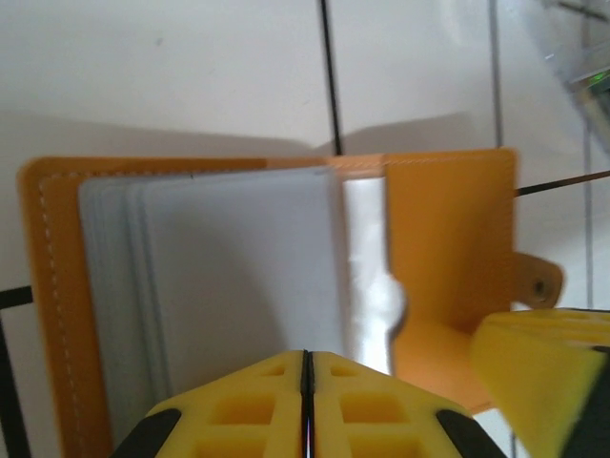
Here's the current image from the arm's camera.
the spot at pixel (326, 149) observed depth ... 12.6 centimeters
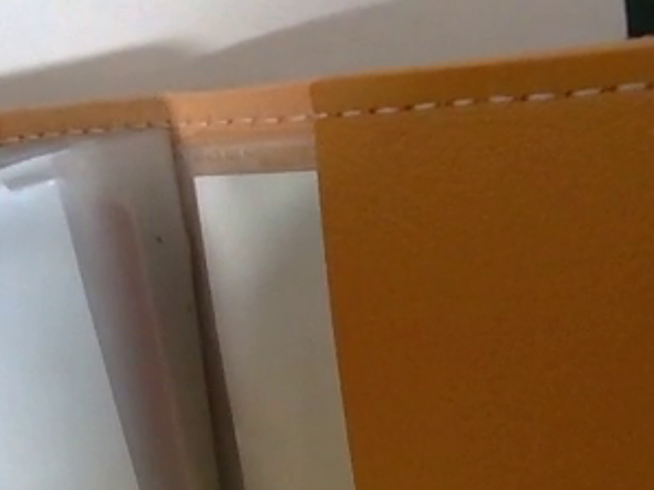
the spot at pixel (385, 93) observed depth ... 7.4 centimeters
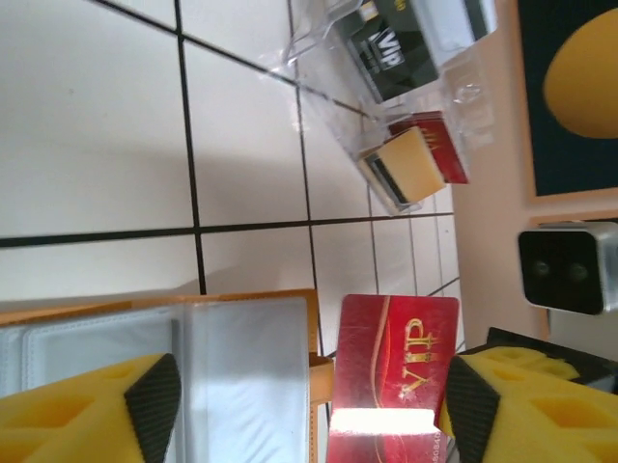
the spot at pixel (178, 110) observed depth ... 18.9 centimeters
